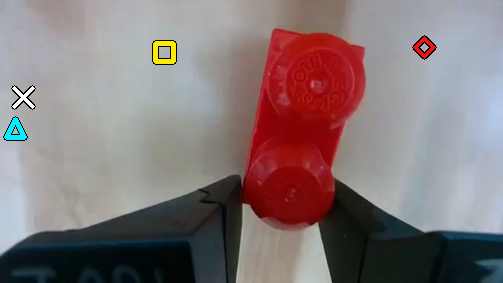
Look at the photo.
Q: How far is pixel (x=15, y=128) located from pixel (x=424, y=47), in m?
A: 0.173 metres
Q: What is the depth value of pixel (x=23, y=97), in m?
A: 0.104 metres
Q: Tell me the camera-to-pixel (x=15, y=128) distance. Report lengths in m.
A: 0.107 metres
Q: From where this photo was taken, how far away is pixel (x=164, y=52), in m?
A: 0.101 metres
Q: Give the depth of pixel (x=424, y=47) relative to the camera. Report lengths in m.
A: 0.100 metres
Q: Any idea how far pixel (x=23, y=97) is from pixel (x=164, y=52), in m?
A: 0.062 metres
